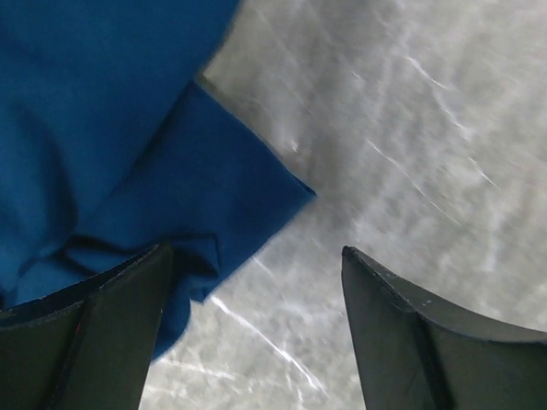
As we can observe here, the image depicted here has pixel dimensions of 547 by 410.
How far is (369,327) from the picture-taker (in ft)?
0.355

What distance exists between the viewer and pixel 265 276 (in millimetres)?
173

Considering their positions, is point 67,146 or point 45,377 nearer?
point 45,377

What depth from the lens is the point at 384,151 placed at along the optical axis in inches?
5.94

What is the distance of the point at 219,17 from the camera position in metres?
0.124

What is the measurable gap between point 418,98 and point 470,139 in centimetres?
3.1

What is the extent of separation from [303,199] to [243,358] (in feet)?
0.327

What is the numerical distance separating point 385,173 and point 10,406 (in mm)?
142

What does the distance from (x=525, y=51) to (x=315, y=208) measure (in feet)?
0.331

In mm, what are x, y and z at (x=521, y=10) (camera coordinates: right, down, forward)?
(91, -71, 132)

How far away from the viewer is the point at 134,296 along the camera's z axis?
108mm

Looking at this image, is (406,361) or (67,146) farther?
(67,146)

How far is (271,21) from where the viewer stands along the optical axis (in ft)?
0.417

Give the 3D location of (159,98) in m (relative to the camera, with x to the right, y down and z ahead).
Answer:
(-0.041, -0.038, 0.128)

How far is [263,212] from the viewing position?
15.4cm

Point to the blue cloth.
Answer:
(116, 144)

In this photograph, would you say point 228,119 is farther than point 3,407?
Yes

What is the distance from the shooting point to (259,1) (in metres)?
0.124
